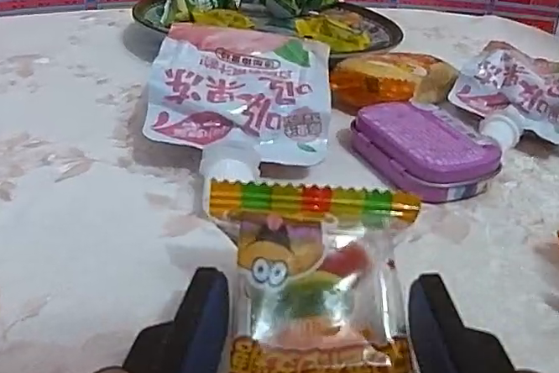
**To put the dark plate at [385, 34] at the image centre by sliding the object itself, should it move right or left?
A: left
B: right**
A

**Where would you grab the dark plate at [385, 34], its left or right side, to pull it out toward the nearest side edge of the image?
A: left
B: right**
B

